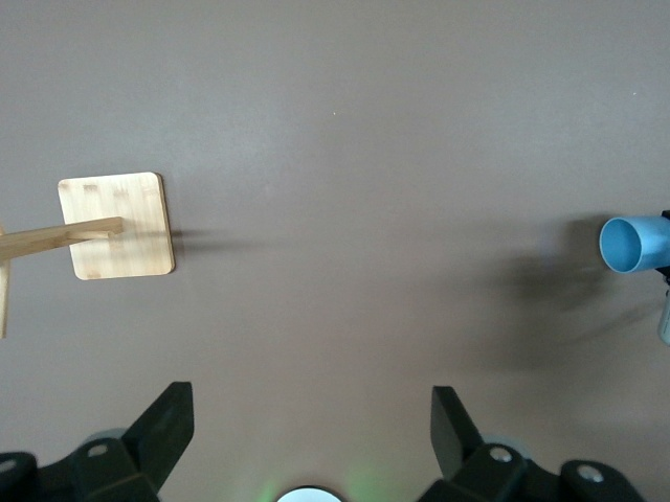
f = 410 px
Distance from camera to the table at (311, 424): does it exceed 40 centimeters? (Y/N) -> Y
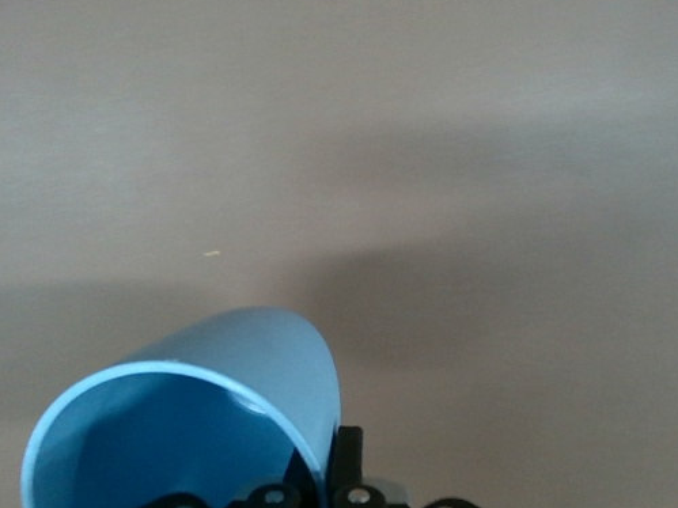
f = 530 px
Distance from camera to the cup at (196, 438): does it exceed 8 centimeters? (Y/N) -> Y
